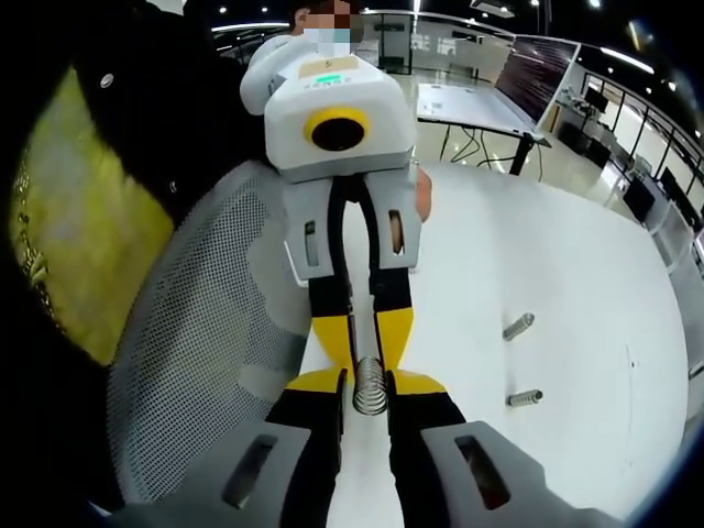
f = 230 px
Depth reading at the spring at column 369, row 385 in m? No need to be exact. 0.11
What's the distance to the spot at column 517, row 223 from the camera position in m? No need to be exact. 0.37
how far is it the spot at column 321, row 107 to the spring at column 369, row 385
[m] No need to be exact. 0.13
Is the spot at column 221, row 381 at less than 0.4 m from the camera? yes
